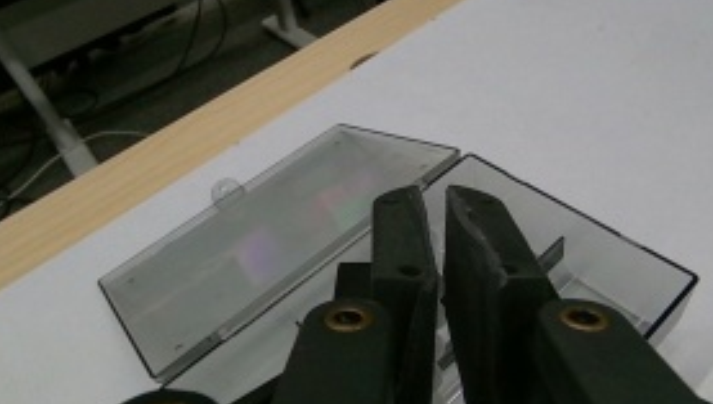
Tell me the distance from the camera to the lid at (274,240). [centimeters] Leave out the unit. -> 32.7
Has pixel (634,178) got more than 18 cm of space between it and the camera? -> yes
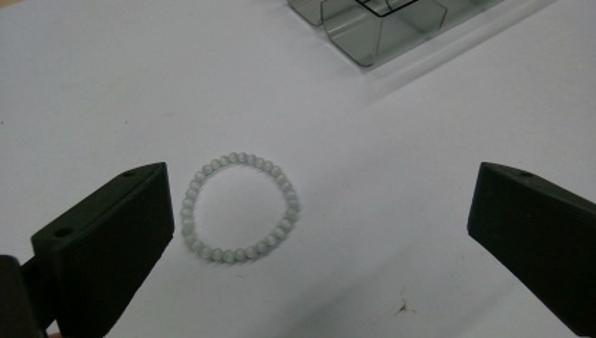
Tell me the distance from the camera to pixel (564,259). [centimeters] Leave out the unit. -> 6.6
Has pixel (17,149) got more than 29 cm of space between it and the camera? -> no
